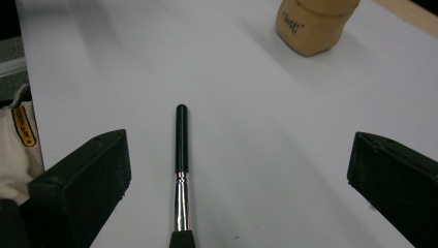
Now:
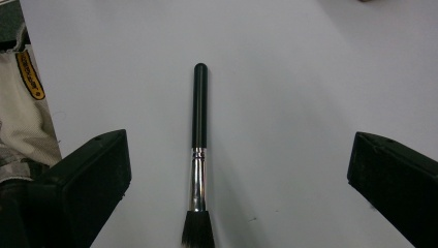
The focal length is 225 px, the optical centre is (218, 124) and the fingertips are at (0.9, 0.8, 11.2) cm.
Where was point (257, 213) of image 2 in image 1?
[239, 230]
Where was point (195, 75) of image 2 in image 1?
[177, 114]
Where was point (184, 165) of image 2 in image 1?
[167, 192]
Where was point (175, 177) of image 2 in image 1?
[159, 201]
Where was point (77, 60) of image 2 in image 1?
[73, 107]
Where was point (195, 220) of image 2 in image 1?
[180, 239]
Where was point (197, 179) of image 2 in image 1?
[181, 200]
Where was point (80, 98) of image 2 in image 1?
[72, 138]
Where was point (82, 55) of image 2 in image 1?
[77, 103]
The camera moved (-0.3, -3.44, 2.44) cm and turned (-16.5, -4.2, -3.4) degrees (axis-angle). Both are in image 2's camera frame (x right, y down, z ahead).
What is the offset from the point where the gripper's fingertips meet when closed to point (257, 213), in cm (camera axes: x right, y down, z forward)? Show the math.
Match in image 1: (239, 230)
Lens distortion: small
With the camera's turn undone = (239, 230) rotated by (16.5, 4.2, 3.4) degrees = (249, 160)
Shift in y = 160 - 213 = -53 px
Pixels from centre = 160 - 124 = 36 px
Depth = (focal length × move down - pixels from centre × move ahead) / shift = (225 × (-3.44) - 36 × 2.44) / (-53) = (-774 - 87.84) / (-53) = -861.84 / (-53) = 16.3 cm
Right of the camera = (x - centre x) × depth / focal length = (257 - 218) × 16.3 / 225 = 2.8 cm
Down from the camera = (y - centre y) × depth / focal length = (213 - 124) × 16.3 / 225 = 6.4 cm
Offset = (right, down, depth) - fingertips = (2.8, 6.4, 16.3) - (0.9, 0.8, 11.2) = (1.9, 5.6, 5.1) cm
Between the fingers? no
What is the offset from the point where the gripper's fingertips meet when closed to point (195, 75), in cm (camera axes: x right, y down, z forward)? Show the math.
Match in image 1: (177, 114)
Lens distortion: small
With the camera's turn undone = (177, 114) rotated by (16.5, 4.2, 3.4) degrees = (195, 45)
Shift in y = 45 - 75 = -30 px
Pixels from centre = 45 - 124 = -79 px
Depth = (focal length × move down - pixels from centre × move ahead) / shift = (225 × (-3.44) - (-79) × 2.44) / (-30) = (-774 - (-192.76)) / (-30) = -581.24 / (-30) = 19.4 cm
Right of the camera = (x - centre x) × depth / focal length = (195 - 218) × 19.4 / 225 = -2.0 cm
Down from the camera = (y - centre y) × depth / focal length = (75 - 124) × 19.4 / 225 = -4.2 cm
Offset = (right, down, depth) - fingertips = (-2.0, -4.2, 19.4) - (0.9, 0.8, 11.2) = (-2.9, -5.0, 8.2) cm
Between the fingers? no
